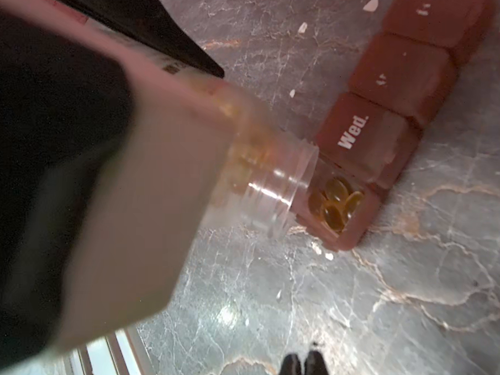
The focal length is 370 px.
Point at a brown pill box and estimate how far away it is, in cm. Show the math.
Position in the image: (405, 74)
Edge pixels: (363, 53), (447, 95)
Apparent size = sqrt((447 - 363)^2 + (95 - 53)^2) = 94 px
Real size: about 3.9 cm
Depth = focal length * real size / apparent size = 370 * 3.9 / 94 = 15.4 cm
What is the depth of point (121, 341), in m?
0.249
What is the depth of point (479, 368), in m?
0.122
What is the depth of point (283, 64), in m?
0.237
